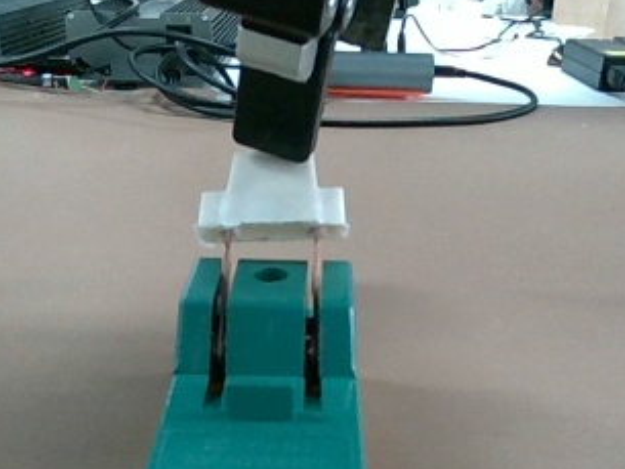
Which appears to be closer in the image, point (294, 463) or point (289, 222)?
point (294, 463)

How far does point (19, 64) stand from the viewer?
25.26 inches

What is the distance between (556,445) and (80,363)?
144 millimetres

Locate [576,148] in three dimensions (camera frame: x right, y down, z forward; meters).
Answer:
(0.165, -0.053, 0.508)

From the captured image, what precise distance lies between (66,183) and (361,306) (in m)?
0.20

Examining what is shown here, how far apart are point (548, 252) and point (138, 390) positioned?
0.630ft

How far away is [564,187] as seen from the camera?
0.43 m

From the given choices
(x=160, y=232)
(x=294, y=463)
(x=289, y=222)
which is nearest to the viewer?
(x=294, y=463)

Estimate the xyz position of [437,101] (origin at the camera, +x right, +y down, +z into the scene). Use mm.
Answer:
(94, -100, 619)

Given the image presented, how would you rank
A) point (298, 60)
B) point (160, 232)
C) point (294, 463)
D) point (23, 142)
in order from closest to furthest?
point (294, 463), point (298, 60), point (160, 232), point (23, 142)

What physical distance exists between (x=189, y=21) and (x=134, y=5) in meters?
0.07

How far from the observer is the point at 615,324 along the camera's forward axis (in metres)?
0.28

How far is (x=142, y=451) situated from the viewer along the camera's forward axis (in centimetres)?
20.5

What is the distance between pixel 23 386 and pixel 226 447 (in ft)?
0.34

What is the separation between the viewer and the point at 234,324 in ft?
0.59

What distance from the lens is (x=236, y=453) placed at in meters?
0.15

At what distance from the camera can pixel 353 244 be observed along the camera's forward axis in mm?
346

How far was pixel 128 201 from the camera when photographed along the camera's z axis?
15.43 inches

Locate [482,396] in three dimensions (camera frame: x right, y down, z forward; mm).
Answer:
(50, 48, 234)

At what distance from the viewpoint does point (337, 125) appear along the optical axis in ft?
1.78

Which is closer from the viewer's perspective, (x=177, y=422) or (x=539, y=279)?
(x=177, y=422)

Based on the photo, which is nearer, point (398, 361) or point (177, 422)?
point (177, 422)

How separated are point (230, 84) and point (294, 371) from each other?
45.9 cm
